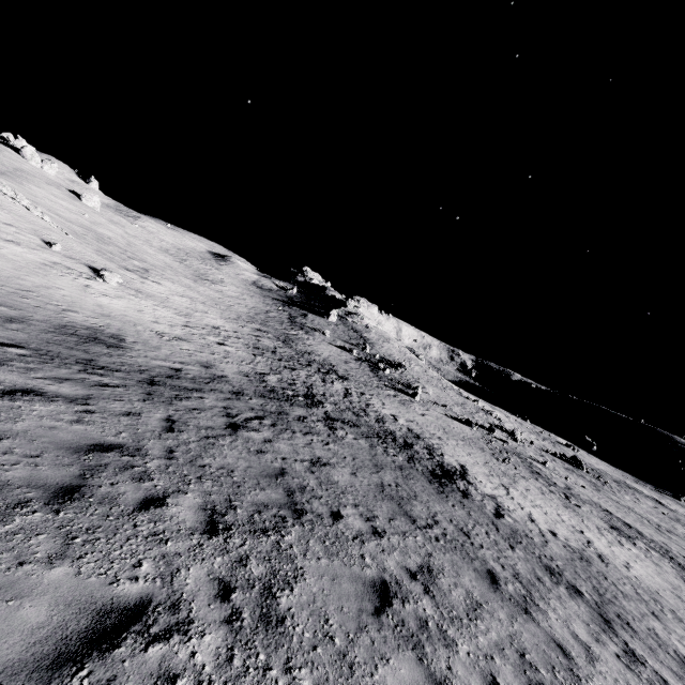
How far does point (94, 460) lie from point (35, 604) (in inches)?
129

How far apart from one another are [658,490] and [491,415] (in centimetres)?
5272

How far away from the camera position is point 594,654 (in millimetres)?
7113

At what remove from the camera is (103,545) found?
168 inches

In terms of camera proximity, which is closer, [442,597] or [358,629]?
[358,629]

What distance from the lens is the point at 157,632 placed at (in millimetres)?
3516

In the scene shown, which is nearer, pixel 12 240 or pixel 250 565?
pixel 250 565

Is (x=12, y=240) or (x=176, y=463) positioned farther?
(x=12, y=240)

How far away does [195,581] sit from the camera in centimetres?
439

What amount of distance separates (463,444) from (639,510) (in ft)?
90.8

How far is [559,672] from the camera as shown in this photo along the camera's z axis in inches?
231

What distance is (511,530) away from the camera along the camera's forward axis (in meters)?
13.3

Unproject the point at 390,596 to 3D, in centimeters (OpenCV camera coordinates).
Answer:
(82, 436, 588)

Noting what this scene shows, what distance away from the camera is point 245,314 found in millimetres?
54062

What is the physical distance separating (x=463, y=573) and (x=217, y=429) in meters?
7.60

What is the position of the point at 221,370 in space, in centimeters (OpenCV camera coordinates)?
(-701, 164, 1977)

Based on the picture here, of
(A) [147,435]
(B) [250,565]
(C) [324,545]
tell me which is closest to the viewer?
(B) [250,565]

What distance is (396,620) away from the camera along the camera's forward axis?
5.36m

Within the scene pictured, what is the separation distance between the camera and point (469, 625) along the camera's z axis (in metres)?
6.09

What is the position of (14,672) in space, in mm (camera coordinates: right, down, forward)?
(-2554, 2570, 2666)

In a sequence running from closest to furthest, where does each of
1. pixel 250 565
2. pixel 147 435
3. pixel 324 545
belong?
pixel 250 565
pixel 324 545
pixel 147 435

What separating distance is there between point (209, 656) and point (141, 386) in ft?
32.0

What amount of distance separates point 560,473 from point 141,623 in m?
46.2
